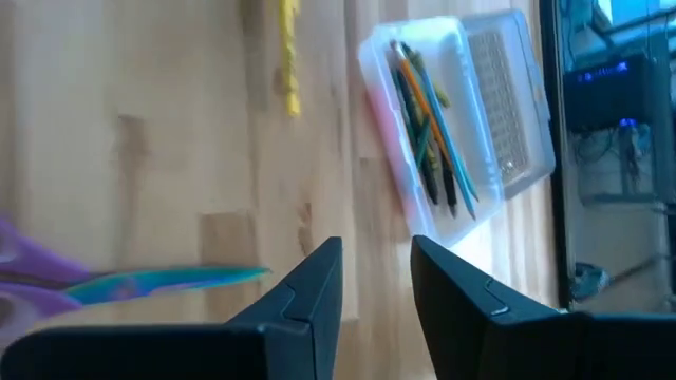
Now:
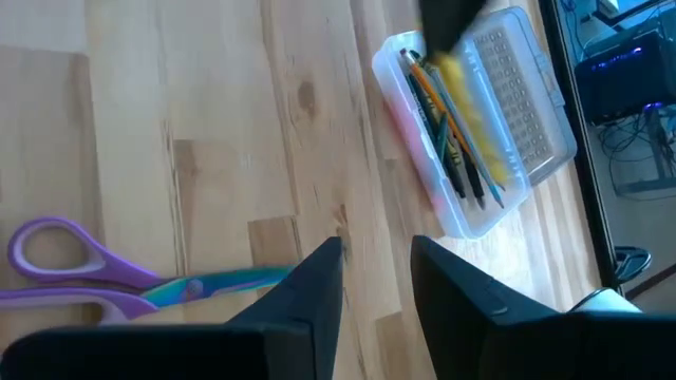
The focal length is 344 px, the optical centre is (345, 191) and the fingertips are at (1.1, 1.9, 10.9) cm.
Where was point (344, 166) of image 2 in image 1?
[315, 162]
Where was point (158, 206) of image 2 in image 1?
[94, 190]
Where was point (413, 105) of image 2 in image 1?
[396, 103]
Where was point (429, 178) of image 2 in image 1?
[403, 183]
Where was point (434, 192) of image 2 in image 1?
[407, 198]
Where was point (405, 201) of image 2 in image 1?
[375, 203]
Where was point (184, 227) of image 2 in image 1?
[123, 215]
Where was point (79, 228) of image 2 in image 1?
out of view
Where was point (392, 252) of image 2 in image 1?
[355, 257]
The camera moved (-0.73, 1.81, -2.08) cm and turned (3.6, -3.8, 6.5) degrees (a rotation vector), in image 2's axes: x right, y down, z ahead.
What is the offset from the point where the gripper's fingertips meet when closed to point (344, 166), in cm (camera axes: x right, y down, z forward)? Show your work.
In image 1: (315, 162)
Lens distortion: small
Corrected for the turn = (315, 162) rotated by (-3.6, 3.8, -6.5) degrees = (336, 186)
Parallax in y = 186 - 166 = 20 px
Pixels from centre = 186 - 191 = -5 px
Depth = (focal length · move down - pixels from centre · move ahead) / parallax = (344 · 1.81 - (-5) · (-2.08)) / 20 = (622.64 - 10.4) / 20 = 612.24 / 20 = 30.6 cm
Right of the camera = (x - centre x) · depth / focal length = (344 - 345) · 30.6 / 344 = -0.1 cm
Down from the camera = (y - centre y) · depth / focal length = (166 - 191) · 30.6 / 344 = -2.2 cm
Offset = (right, down, depth) - fingertips = (-0.1, -2.2, 30.6) - (1.1, 1.9, 10.9) = (-1.2, -4.1, 19.7) cm
Between the fingers? no
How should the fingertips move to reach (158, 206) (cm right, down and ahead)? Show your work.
In image 1: (94, 190)
Lens distortion: small
Corrected for the turn = (94, 190) rotated by (-3.6, 3.8, -6.5) degrees = (129, 237)
Parallax in y = 237 - 206 = 31 px
Pixels from centre = 237 - 191 = 46 px
Depth = (focal length · move down - pixels from centre · move ahead) / parallax = (344 · 1.81 - 46 · (-2.08)) / 31 = (622.64 - (-95.68)) / 31 = 718.32 / 31 = 23.2 cm
Right of the camera = (x - centre x) · depth / focal length = (158 - 345) · 23.2 / 344 = -12.6 cm
Down from the camera = (y - centre y) · depth / focal length = (206 - 191) · 23.2 / 344 = 1.0 cm
Offset = (right, down, depth) - fingertips = (-12.6, 1.0, 23.2) - (1.1, 1.9, 10.9) = (-13.7, -0.9, 12.3) cm
Between the fingers? no
